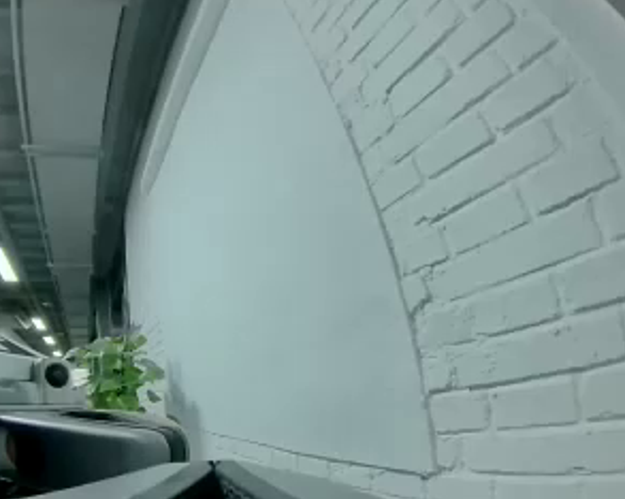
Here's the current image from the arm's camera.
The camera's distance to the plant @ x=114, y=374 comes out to 1123 mm.
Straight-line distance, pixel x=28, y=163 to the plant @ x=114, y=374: 1622 mm.
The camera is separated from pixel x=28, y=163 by 1619 mm.
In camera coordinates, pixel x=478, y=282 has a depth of 459 mm.
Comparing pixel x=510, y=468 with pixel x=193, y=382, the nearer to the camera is pixel x=510, y=468.
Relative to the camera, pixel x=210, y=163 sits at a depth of 1182 mm.
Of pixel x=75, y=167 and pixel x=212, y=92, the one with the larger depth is pixel x=75, y=167.
